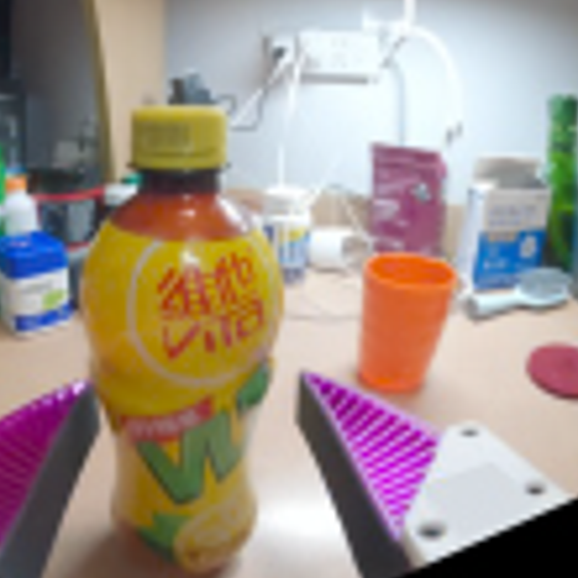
The orange cup is how far from the camera (centimetres)? Answer in JSON. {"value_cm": 32.3}
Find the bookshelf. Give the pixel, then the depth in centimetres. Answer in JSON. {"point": null, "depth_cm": null}
Calculate the distance from the surface at 344,396 to the small red lid near 564,370. Report lengths in centimetres. Answer in JSON. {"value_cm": 34.3}
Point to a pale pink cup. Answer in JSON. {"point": null}
Compared with the yellow drink bottle near 186,354, is the surface at 496,97 farther from the camera? Answer in JSON. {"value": true}
